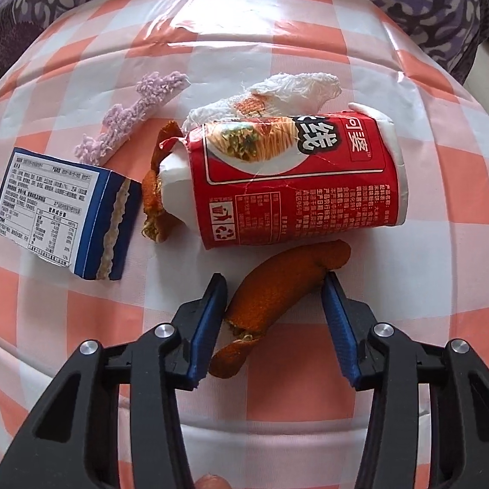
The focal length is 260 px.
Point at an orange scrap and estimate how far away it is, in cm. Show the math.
Pixel: (292, 273)
Edge pixels: (246, 276), (283, 313)
Apparent size = sqrt((283 - 246)^2 + (313 - 276)^2) = 52 px
Physical size: about 2.3 cm
Distance = focal length * physical size / apparent size = 260 * 2.3 / 52 = 11.5 cm
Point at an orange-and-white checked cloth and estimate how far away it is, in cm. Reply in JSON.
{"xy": [450, 273], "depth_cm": 12.8}
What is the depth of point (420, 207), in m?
0.138
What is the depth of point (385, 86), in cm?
16.2
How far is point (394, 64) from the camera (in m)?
0.174
